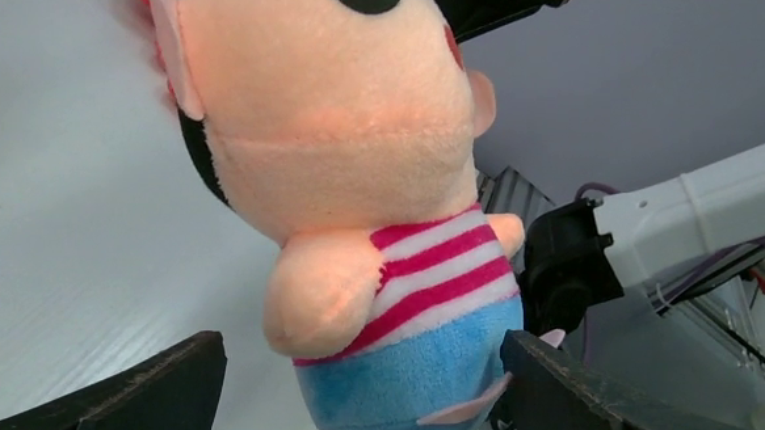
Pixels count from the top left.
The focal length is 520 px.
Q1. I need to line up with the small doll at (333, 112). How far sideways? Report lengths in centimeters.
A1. Left 0.6 cm.

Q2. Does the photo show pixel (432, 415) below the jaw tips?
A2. Yes.

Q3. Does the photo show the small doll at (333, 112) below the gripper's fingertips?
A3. No.

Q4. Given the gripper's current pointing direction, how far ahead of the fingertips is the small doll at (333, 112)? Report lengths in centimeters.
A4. 2.8 cm.

